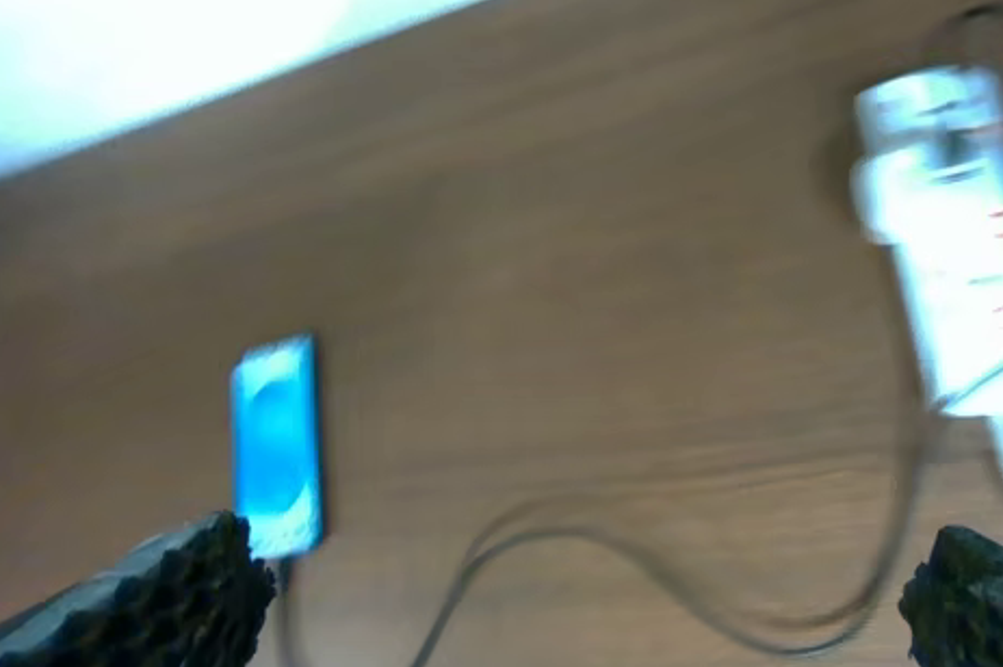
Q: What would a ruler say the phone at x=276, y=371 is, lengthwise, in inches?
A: 6.4in
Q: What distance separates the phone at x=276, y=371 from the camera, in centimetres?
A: 55.8cm
